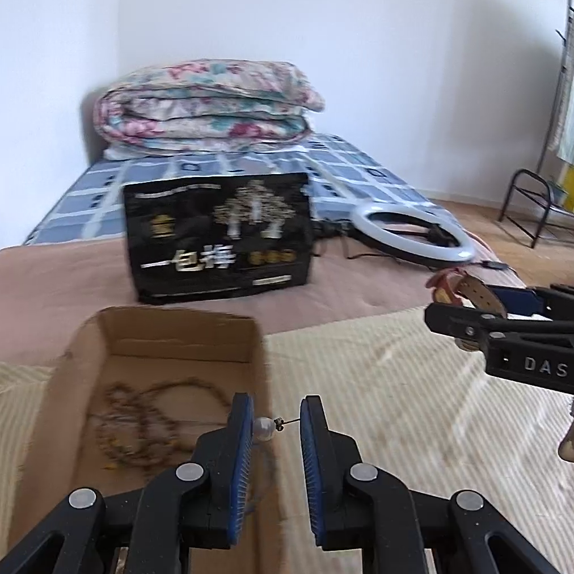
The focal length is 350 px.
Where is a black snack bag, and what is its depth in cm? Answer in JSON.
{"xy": [201, 236], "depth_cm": 40.8}
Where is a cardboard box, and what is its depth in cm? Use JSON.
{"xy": [135, 346], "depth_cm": 33.8}
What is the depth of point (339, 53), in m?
1.266
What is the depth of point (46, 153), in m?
0.645
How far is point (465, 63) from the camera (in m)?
1.315
